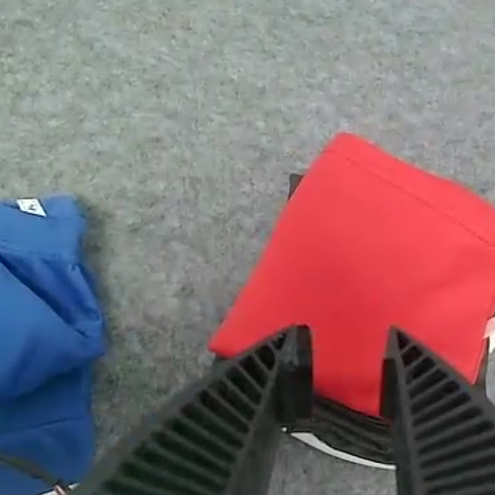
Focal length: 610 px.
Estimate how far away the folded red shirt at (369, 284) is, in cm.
35.2
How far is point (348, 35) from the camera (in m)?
0.518
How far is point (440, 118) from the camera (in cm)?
50.6
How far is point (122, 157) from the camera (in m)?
0.396
